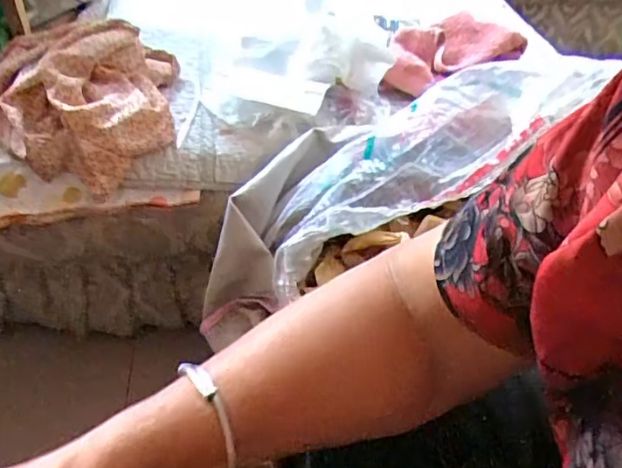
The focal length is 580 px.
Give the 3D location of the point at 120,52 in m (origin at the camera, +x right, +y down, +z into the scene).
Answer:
(-0.238, -0.228, 0.712)

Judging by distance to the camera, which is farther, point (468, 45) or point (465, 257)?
point (468, 45)

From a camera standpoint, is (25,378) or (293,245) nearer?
(293,245)

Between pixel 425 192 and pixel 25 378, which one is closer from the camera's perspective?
pixel 425 192

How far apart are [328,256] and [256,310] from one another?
0.401 feet

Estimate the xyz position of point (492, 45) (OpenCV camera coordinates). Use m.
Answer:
(0.249, -0.260, 0.801)

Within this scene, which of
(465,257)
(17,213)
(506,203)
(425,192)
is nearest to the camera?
(506,203)

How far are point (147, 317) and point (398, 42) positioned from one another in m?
0.582

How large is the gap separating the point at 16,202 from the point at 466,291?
0.559 metres

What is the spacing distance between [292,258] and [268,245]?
0.039 metres

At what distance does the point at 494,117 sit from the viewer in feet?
1.779

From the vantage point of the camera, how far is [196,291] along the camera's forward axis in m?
0.915

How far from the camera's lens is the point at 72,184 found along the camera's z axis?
655 mm

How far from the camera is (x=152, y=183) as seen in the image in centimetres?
66.7

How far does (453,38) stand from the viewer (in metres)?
0.818

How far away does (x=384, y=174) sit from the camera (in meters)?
0.557

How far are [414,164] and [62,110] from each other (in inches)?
15.85

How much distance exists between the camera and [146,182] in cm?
66.5

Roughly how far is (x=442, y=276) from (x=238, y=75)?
519 millimetres

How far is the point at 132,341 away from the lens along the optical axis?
981 mm

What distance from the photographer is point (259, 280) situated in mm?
620

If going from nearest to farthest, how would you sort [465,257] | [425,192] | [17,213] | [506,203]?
[506,203] → [465,257] → [425,192] → [17,213]

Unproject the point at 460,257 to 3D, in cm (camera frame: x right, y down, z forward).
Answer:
(7.6, 1.2, 29.6)
